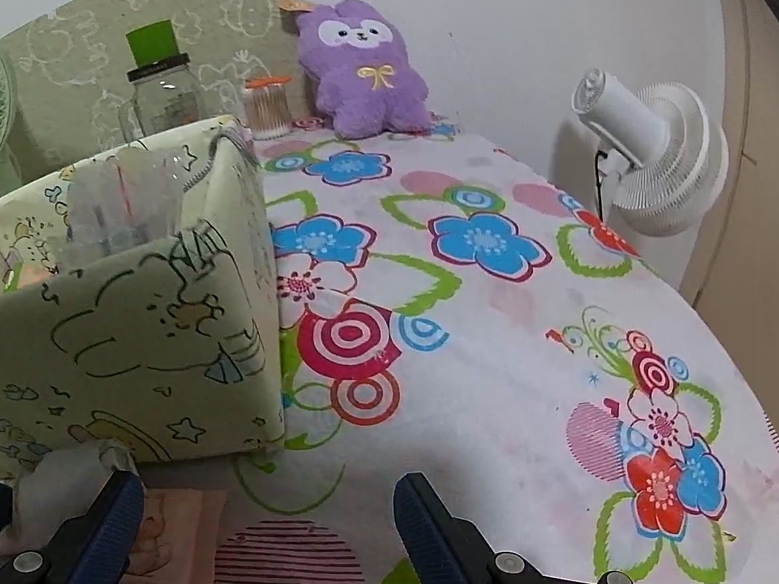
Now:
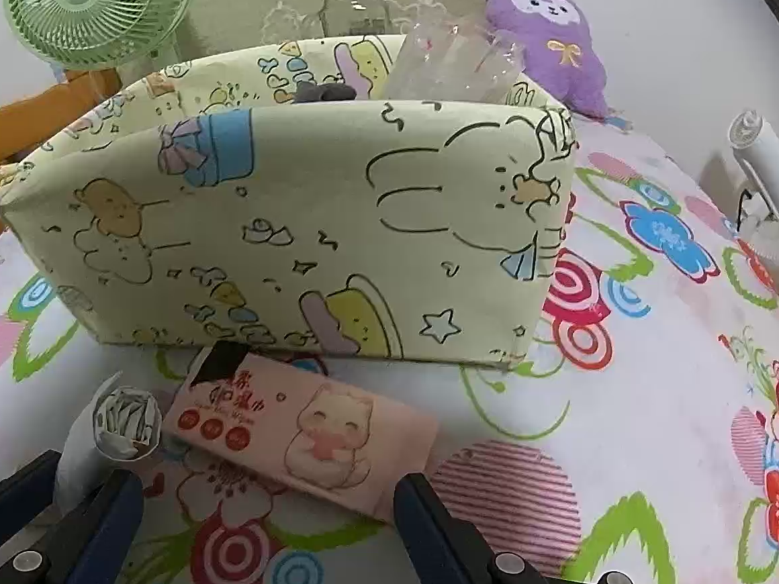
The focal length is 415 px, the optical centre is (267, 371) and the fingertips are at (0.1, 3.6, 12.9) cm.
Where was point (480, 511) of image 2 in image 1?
out of view
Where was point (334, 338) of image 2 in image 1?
[111, 454]
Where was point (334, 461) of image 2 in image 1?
[141, 551]
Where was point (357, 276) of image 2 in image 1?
[97, 411]
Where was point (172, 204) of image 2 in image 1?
out of view
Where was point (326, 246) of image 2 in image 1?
[61, 396]
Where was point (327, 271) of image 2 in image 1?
[74, 411]
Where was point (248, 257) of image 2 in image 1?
[17, 409]
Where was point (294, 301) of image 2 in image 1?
[65, 433]
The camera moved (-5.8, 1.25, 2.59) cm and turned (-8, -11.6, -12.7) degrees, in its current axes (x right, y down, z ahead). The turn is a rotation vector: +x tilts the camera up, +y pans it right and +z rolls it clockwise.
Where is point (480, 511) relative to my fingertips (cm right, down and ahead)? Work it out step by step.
In image 1: out of view, so can't triangulate
Depth ≈ 11.2 cm
Right of the camera ≈ 6.7 cm
Down from the camera ≈ 4.4 cm
Offset = (right, down, depth) - fingertips = (6.7, 4.4, 11.2) - (0.1, 3.6, 12.9) = (6.6, 0.8, -1.7) cm
Between the fingers? no
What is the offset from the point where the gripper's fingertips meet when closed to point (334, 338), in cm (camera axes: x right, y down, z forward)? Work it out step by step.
In image 1: (111, 454)
Lens distortion: too large to triangulate
Depth ≈ 14.7 cm
Right of the camera = (x - centre x) · depth / focal length = (334 - 267) · 14.7 / 415 = 2.4 cm
Down from the camera = (y - centre y) · depth / focal length = (338 - 371) · 14.7 / 415 = -1.2 cm
Offset = (right, down, depth) - fingertips = (2.4, -1.2, 14.7) - (0.1, 3.6, 12.9) = (2.3, -4.8, 1.8) cm
Between the fingers? no
